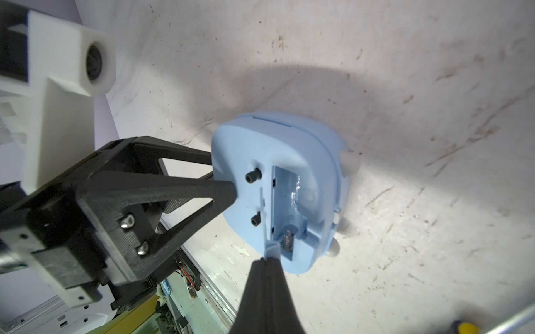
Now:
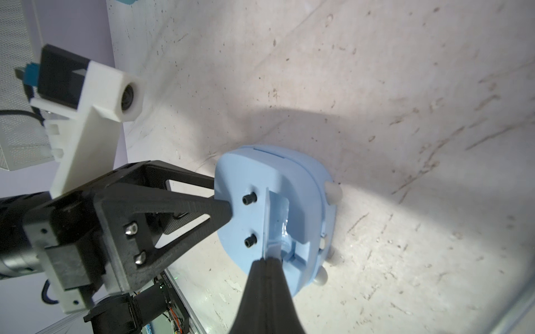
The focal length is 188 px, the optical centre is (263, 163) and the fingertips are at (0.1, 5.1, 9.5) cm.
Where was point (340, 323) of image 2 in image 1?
[351, 288]
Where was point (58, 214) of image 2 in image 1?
[36, 215]
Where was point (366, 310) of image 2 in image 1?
[379, 278]
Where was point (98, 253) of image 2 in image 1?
[94, 249]
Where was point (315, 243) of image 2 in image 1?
[328, 219]
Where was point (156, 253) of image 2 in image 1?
[159, 239]
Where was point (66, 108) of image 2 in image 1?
[14, 81]
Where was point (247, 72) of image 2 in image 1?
[243, 14]
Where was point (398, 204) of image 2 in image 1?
[433, 177]
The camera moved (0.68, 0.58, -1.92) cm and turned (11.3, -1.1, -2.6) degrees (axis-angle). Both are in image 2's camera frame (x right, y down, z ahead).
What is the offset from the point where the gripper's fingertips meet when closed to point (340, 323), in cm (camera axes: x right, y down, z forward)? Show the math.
Same point in image 1: (351, 288)
Lens distortion: small
With the camera's turn undone = (351, 288) rotated by (-11.3, 1.1, 2.6) degrees = (364, 357)
Disparity in y = 357 − 323 = 34 px
Pixels from centre = 357 − 163 = 194 px
Depth = (focal length × move down − pixels from centre × move ahead) / disparity = (188 × 0.58 − 194 × (-1.92)) / 34 = (109.04 − (-372.48)) / 34 = 481.52 / 34 = 14.2 cm
Right of the camera ≈ 5.8 cm
Down from the camera ≈ 11.4 cm
Offset = (right, down, depth) − fingertips = (5.8, 11.4, 14.2) − (0.1, 5.1, 9.5) = (5.7, 6.3, 4.7) cm
Between the fingers? no
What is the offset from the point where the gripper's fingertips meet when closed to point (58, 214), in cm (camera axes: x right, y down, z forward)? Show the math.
Same point in image 1: (36, 215)
Lens distortion: small
With the camera's turn undone = (36, 215) rotated by (-11.3, 1.1, 2.6) degrees = (26, 245)
Disparity in x = 26 − 58 = -32 px
Pixels from centre = 26 − 263 = -237 px
Depth = (focal length × move right − pixels from centre × move ahead) / disparity = (188 × 0.68 − (-237) × (-1.92)) / (-32) = (127.84 − 455.04) / (-32) = -327.2 / (-32) = 10.2 cm
Right of the camera ≈ -11.2 cm
Down from the camera ≈ 2.6 cm
Offset = (right, down, depth) − fingertips = (-11.2, 2.6, 10.2) − (0.1, 5.1, 9.5) = (-11.3, -2.5, 0.7) cm
Between the fingers? no
